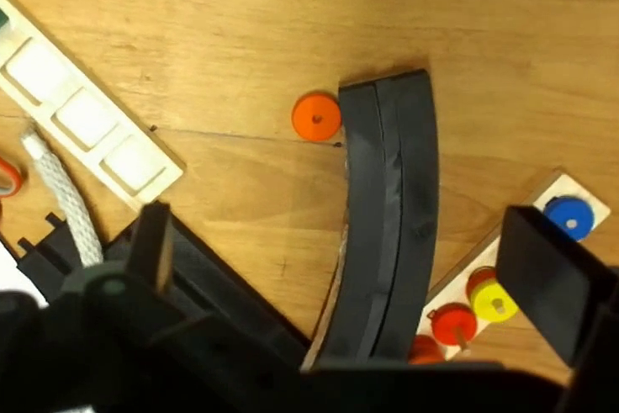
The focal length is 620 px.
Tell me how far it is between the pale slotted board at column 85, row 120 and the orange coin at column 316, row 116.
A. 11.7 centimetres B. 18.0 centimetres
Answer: B.
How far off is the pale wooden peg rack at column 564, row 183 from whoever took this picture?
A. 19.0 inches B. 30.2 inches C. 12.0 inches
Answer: A.
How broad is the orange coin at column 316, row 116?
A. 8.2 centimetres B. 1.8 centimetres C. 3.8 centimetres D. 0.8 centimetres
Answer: C.
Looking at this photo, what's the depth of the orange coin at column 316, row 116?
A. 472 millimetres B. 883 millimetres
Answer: A.
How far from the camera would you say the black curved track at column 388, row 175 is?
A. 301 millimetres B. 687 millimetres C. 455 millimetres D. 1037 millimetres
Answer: C.
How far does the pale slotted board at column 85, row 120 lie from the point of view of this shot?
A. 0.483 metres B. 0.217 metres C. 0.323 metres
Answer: A.
